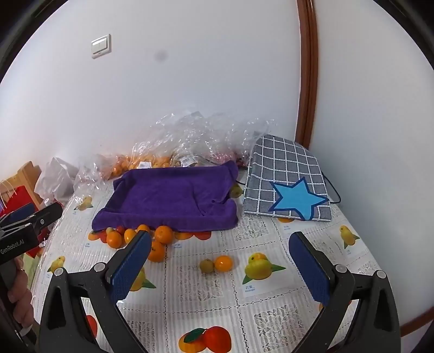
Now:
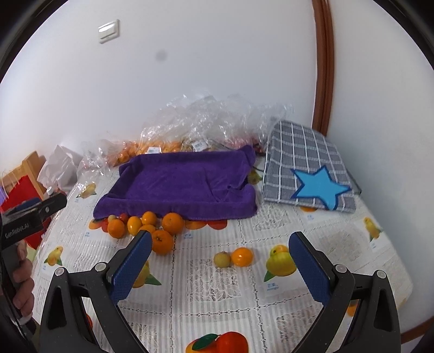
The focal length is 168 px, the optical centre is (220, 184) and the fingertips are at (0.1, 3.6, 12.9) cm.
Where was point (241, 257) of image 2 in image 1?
[223, 264]
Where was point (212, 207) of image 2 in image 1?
[198, 220]
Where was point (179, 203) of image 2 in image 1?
[169, 217]
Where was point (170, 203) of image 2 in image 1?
[161, 217]
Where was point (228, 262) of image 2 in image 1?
[212, 268]
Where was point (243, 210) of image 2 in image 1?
[225, 223]
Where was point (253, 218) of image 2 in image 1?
[234, 229]
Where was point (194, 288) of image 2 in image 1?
[183, 290]
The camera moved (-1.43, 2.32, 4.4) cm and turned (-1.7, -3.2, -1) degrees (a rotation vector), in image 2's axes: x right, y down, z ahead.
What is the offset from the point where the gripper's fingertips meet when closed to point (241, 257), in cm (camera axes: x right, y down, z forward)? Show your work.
Match in image 1: (223, 264)
Lens distortion: too large to triangulate
Estimated depth ~ 23.3 cm
Right of the camera ~ 3.3 cm
Down from the camera ~ 10.9 cm
Offset = (right, down, depth) - fingertips = (3.3, 10.9, 23.3) - (0.1, 3.6, 12.9) = (3.2, 7.3, 10.4) cm
Is that point where the fingertips would close? no
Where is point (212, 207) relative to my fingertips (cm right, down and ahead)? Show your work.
Match in image 1: (198, 220)
Lens distortion: small
Corrected for the turn = (198, 220) rotated by (1.7, 3.2, 1) degrees = (207, 214)
Disparity in y = 214 - 207 = 7 px, too small to triangulate
Estimated depth ~ 30.7 cm
Right of the camera ~ -1.3 cm
Down from the camera ~ 4.2 cm
Offset = (right, down, depth) - fingertips = (-1.3, 4.2, 30.7) - (0.1, 3.6, 12.9) = (-1.4, 0.6, 17.8) cm
Is that point where the fingertips would close? no
